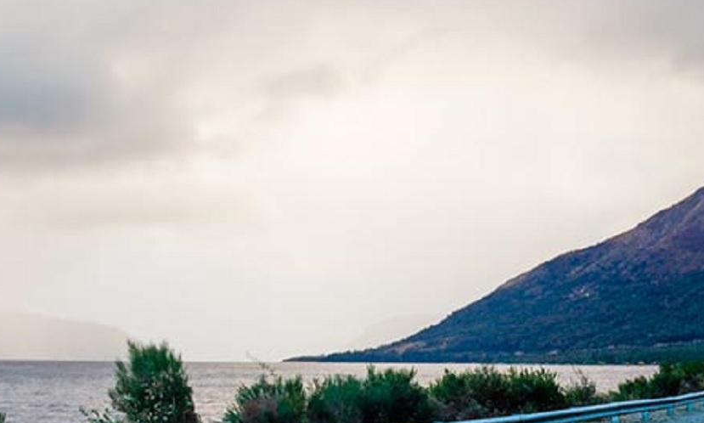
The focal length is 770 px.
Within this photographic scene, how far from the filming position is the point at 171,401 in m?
14.4

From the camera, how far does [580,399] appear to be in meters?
24.5

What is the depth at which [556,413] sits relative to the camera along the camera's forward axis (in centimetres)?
1682

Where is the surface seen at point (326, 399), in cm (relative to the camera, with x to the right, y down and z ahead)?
(-54, 404, 1629)

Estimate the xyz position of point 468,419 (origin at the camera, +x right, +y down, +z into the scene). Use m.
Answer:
(2.94, 5.27, 19.20)

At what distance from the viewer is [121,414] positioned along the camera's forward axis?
53.4 feet

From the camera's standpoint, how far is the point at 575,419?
1767cm

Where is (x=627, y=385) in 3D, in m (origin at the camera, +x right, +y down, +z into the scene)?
(12.72, 8.07, 35.11)

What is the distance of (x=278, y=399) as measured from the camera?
50.5 ft

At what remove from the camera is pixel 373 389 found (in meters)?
17.4

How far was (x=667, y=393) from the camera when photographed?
33563 mm

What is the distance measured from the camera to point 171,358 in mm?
14992
